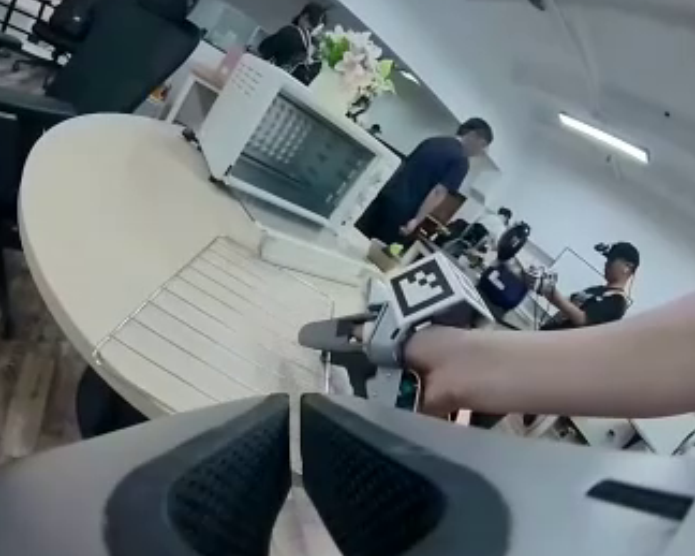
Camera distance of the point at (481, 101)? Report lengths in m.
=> 4.325 m
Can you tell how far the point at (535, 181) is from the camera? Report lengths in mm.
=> 4841 mm
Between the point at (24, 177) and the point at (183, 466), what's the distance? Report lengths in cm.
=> 43.2 cm
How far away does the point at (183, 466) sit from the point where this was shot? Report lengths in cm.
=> 6.3 cm
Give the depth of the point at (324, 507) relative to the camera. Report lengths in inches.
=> 3.9 in
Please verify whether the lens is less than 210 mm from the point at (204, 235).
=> No
